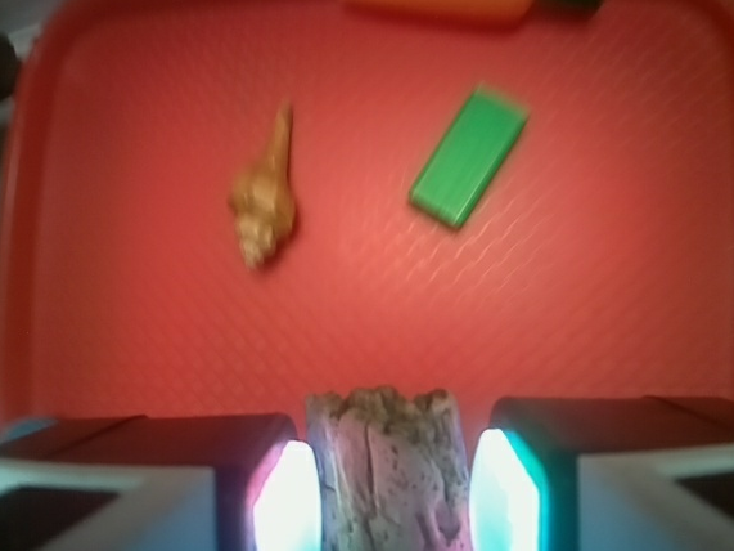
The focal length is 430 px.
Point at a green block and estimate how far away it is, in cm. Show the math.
Position in the image: (480, 139)
Endpoints: (432, 214), (504, 97)
Span in pixels = √((504 − 432)² + (214 − 97)²) = 137 px
Real span ≈ 6.4 cm
Depth = focal length × real span / span in pixels = 430 × 6.4 / 137 = 20.1 cm
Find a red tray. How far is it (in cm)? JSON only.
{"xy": [613, 268], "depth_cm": 19.7}
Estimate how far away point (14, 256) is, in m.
0.23
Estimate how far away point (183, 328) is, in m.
0.23
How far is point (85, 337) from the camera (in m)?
0.23
